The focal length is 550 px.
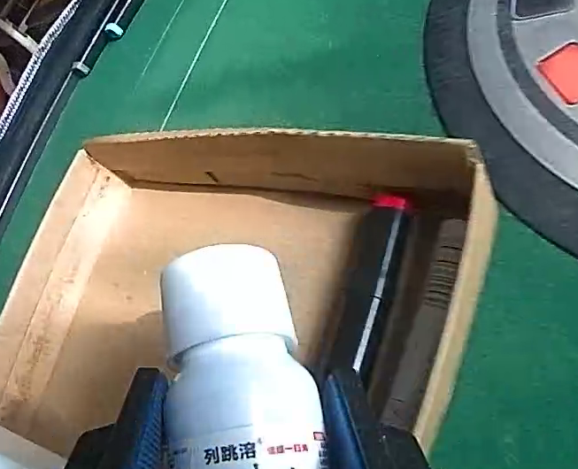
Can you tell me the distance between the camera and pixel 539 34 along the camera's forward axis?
0.191 meters

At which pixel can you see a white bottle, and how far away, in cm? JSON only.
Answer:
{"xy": [250, 440], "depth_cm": 10.1}

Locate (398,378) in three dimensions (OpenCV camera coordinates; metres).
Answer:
(0.033, 0.042, 0.155)

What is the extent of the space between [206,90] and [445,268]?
182mm

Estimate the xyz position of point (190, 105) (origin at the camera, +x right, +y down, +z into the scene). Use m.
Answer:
(-0.054, -0.071, 0.292)

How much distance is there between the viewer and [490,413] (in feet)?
0.490

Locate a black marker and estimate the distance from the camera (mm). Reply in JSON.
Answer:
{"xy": [373, 282], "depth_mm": 171}

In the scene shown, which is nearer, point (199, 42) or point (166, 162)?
point (166, 162)

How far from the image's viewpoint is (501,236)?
0.171m

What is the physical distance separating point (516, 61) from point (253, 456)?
0.571 feet

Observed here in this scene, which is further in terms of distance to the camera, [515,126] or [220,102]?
[220,102]

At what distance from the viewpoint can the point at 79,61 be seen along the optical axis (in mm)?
381

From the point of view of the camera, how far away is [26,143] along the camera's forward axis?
0.384m

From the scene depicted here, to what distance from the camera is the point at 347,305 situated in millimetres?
174

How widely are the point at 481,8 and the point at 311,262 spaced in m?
0.133

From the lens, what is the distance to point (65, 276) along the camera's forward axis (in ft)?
0.860

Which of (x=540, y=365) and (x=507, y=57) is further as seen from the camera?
(x=507, y=57)

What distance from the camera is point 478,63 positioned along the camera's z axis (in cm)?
20.3

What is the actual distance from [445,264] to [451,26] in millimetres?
116
